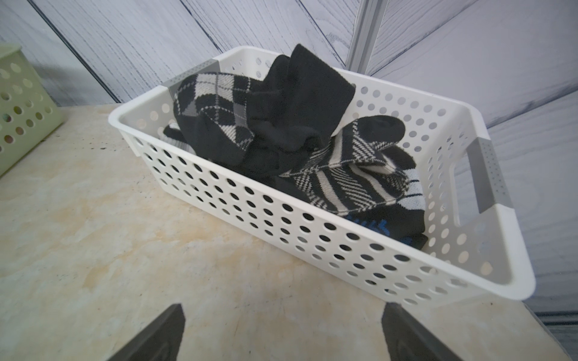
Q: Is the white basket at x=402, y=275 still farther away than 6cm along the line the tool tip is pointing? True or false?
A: false
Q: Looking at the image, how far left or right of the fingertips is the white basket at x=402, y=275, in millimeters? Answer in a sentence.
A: The arm's lateral step to align the jaws with the white basket at x=402, y=275 is 70mm right.
